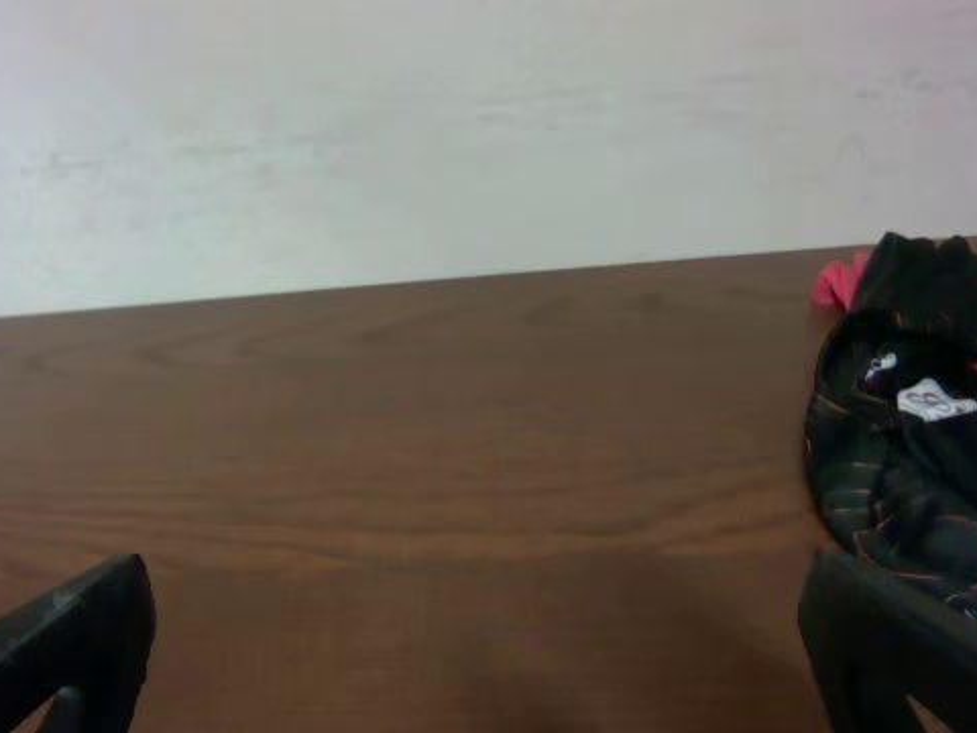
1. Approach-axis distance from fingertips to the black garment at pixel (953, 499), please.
165 millimetres
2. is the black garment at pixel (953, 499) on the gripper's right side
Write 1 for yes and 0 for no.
1
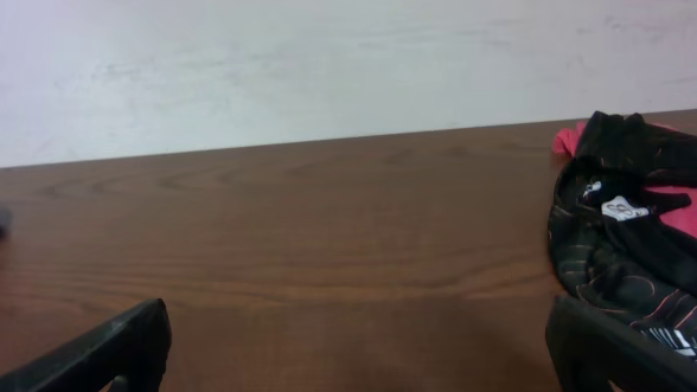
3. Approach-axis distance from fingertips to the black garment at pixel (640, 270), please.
161 millimetres
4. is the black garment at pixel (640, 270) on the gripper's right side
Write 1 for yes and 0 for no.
1
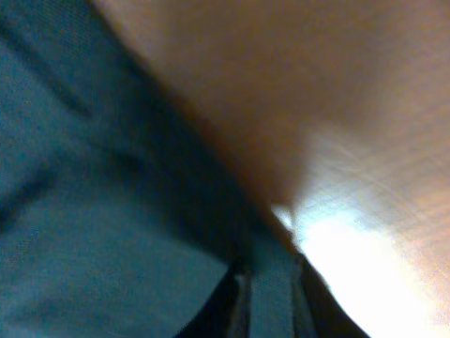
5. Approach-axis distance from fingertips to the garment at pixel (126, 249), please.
11 millimetres
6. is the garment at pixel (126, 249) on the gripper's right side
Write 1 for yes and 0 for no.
0
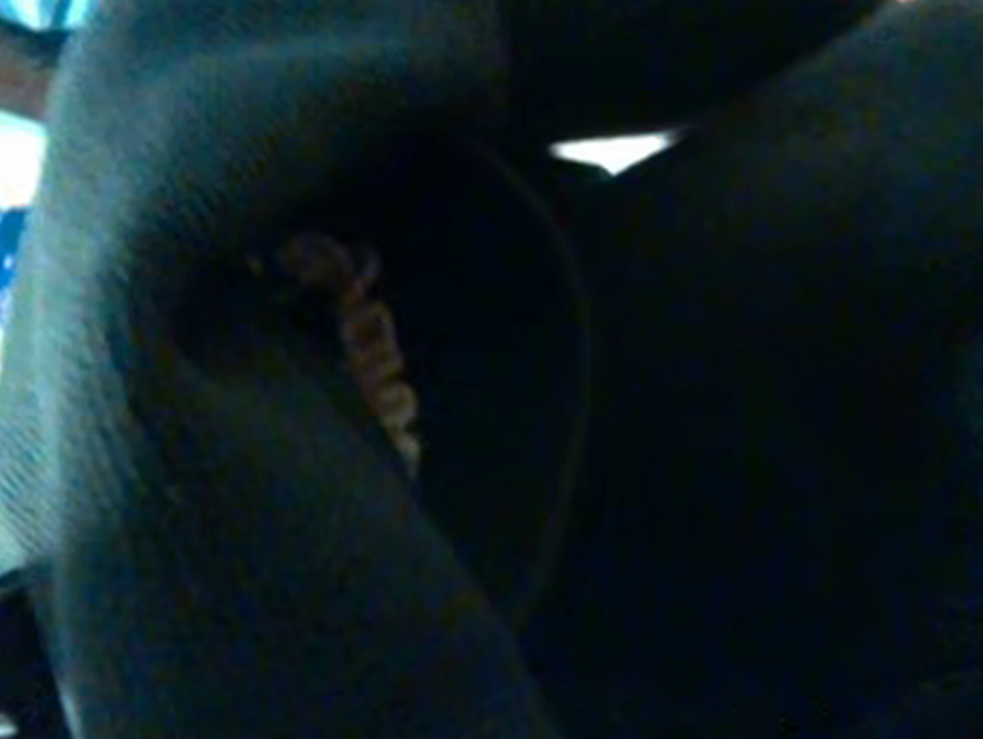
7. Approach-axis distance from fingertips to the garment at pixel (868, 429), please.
10 millimetres
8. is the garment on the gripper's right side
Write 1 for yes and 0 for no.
1
